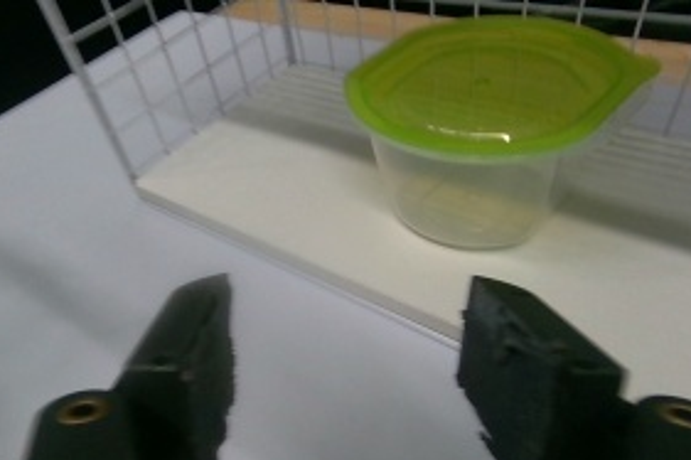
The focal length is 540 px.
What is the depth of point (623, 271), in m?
0.210
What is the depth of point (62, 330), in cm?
26.3
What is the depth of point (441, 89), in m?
0.211
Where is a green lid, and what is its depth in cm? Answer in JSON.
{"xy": [493, 87], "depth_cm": 20.8}
